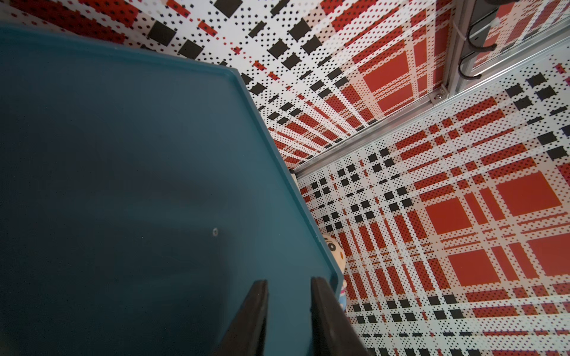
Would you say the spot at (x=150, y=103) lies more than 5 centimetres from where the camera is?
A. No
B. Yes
B
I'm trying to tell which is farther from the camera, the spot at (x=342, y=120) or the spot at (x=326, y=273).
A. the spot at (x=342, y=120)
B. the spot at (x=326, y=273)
A
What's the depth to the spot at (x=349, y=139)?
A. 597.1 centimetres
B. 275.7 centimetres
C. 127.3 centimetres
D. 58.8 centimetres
D
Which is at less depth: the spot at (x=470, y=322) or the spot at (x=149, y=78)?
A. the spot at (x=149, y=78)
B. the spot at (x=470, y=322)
A
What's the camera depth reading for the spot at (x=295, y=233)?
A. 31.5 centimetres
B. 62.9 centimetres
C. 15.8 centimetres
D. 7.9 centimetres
C
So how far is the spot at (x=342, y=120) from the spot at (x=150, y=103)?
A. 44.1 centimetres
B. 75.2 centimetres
A
